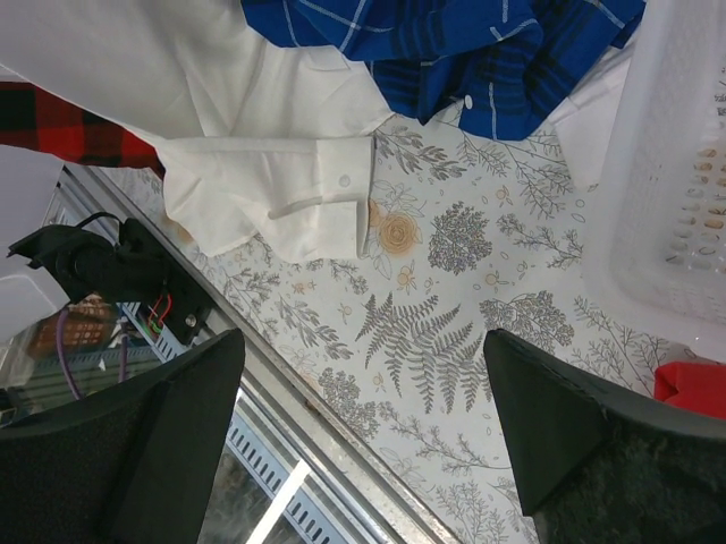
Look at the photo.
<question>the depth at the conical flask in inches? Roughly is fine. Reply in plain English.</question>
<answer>This image doesn't seem to have a conical flask in it.</answer>
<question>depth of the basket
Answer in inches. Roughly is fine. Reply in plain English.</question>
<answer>Approximately 12 inches.</answer>
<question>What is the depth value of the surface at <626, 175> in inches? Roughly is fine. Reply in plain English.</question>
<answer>Approximately 10 inches.</answer>
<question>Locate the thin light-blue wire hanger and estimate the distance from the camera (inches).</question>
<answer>I don't see a thin light-blue wire hanger.</answer>
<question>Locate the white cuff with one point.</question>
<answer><344, 164></answer>
